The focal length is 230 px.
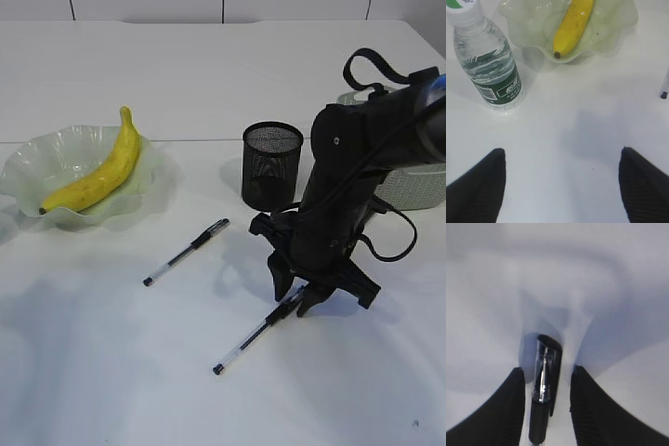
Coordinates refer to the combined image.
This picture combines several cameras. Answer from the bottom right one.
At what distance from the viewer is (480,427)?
2.69 inches

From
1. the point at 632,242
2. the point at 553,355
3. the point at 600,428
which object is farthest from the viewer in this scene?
the point at 553,355

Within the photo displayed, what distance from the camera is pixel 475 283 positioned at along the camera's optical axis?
105 mm

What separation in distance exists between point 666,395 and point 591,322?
0.187 ft

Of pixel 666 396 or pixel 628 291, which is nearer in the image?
pixel 628 291

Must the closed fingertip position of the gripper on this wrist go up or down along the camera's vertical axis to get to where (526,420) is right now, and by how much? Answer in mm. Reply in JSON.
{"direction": "down", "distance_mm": 31}

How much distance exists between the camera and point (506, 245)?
0.096m

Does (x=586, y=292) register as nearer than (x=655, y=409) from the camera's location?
Yes

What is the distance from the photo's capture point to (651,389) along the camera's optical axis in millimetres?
122

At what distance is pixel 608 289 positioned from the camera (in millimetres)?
100

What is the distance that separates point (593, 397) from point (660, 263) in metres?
0.060

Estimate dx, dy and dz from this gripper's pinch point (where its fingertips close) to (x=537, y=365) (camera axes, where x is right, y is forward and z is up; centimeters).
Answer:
(-0.4, -0.5, 0.5)

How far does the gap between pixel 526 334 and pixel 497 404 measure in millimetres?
42

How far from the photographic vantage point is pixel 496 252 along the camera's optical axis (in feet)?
0.320

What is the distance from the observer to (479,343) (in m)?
0.119

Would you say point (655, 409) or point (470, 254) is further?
point (655, 409)

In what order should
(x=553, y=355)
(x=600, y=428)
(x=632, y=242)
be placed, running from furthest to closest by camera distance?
(x=553, y=355)
(x=632, y=242)
(x=600, y=428)

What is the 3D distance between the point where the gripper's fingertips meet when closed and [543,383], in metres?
0.007

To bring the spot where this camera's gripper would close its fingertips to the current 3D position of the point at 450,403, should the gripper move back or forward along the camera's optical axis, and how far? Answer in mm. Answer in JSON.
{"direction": "forward", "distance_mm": 19}

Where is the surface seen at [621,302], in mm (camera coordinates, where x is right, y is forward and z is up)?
(29, 103, 14)

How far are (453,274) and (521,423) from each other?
0.076m

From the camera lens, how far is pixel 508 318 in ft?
0.365

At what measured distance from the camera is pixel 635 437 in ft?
0.210

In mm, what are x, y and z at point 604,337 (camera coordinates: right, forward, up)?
(23, 111, -1)

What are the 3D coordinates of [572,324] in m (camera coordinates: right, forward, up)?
(0.007, 0.110, 0.005)

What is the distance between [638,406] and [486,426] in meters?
0.089

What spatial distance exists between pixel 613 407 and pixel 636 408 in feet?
0.180
